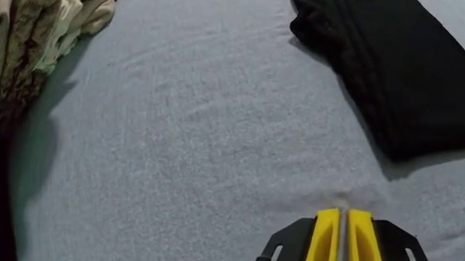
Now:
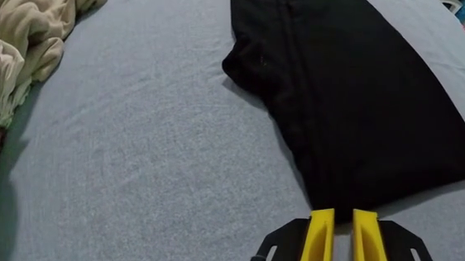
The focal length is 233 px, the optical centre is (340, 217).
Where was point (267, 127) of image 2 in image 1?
[332, 79]
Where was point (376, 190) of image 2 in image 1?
[429, 137]
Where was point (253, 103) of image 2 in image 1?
[318, 60]
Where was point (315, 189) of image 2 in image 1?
[379, 129]
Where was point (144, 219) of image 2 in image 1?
[212, 143]
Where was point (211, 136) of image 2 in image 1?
[281, 81]
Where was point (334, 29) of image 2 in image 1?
[383, 10]
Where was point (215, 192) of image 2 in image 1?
[286, 125]
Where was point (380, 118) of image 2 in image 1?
[428, 83]
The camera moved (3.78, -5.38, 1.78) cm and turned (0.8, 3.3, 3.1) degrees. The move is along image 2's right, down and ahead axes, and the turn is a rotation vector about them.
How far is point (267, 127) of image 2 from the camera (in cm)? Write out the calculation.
In image 1: (332, 79)
Lens distortion: too large to triangulate
Depth by eye ≈ 19.5 cm
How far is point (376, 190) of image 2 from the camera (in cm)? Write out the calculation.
In image 1: (429, 137)
Lens distortion: too large to triangulate
Depth by eye ≈ 19.1 cm
